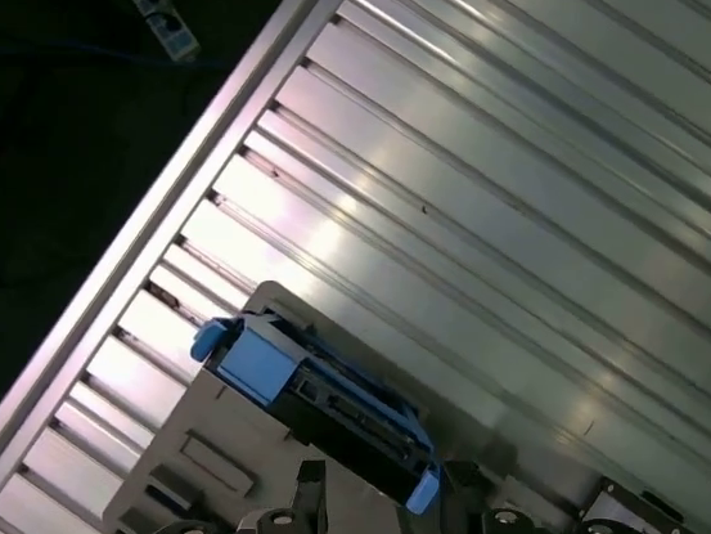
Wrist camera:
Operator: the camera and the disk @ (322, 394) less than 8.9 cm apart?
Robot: No.
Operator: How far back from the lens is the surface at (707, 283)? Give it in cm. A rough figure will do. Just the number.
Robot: 37
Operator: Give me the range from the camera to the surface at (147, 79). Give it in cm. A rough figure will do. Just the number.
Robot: 123
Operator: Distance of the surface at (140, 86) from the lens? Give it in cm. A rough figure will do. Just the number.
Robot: 123
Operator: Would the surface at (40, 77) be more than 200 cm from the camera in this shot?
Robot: No.
